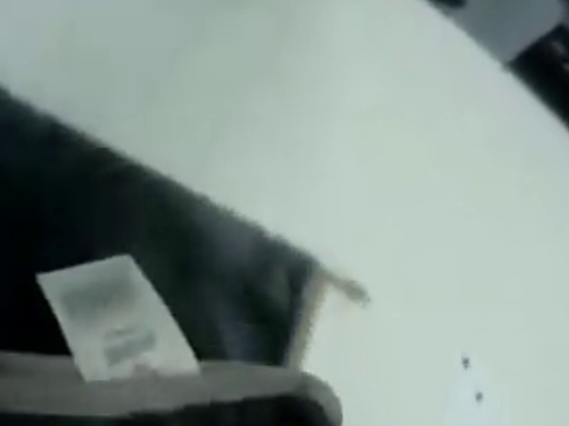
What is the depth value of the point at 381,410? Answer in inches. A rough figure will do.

11 in

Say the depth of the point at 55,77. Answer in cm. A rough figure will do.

24 cm

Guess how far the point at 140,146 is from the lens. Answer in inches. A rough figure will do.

10 in

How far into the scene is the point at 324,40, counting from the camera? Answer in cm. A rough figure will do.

38 cm

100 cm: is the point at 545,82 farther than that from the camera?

yes

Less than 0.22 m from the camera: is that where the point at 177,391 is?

yes

